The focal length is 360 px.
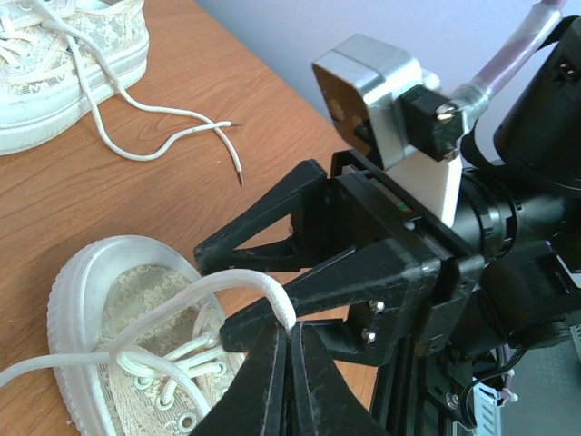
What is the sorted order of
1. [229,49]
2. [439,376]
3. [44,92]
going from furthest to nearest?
[229,49] > [439,376] > [44,92]

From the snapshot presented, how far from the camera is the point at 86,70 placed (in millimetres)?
284

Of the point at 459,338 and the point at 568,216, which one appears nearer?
the point at 568,216

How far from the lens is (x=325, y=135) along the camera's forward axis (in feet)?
1.83

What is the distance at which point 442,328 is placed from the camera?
15.6cm

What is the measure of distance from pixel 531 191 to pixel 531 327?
207 millimetres

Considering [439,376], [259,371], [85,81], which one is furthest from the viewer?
[439,376]

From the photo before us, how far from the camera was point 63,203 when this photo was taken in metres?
0.26

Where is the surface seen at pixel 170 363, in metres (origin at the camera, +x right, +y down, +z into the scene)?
(-0.060, 0.074, 0.183)

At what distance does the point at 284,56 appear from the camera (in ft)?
2.10

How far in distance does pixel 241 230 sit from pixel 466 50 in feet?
1.75

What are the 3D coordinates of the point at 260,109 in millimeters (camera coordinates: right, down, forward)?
(-36, -153, 493)

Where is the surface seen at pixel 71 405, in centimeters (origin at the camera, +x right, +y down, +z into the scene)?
(-11.0, 9.5, 17.9)

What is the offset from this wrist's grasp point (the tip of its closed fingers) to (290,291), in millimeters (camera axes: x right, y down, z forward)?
(1, -7, 42)

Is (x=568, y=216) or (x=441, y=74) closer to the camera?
(x=568, y=216)

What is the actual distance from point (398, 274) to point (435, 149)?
0.153 ft

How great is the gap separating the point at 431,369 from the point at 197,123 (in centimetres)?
36.4

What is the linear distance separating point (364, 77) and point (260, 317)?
95mm

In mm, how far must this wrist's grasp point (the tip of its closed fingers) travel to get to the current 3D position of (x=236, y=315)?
49

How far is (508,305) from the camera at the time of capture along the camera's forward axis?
34.1cm

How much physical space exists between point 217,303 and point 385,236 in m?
0.13

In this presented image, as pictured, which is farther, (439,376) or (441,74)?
(441,74)

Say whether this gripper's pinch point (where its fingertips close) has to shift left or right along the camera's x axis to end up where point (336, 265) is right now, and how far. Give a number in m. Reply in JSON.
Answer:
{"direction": "right", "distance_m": 0.019}

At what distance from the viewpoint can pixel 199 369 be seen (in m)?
0.19

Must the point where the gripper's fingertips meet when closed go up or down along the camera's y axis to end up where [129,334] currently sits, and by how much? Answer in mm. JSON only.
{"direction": "down", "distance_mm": 20}

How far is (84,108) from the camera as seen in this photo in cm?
30.3

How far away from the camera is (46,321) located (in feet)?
0.69
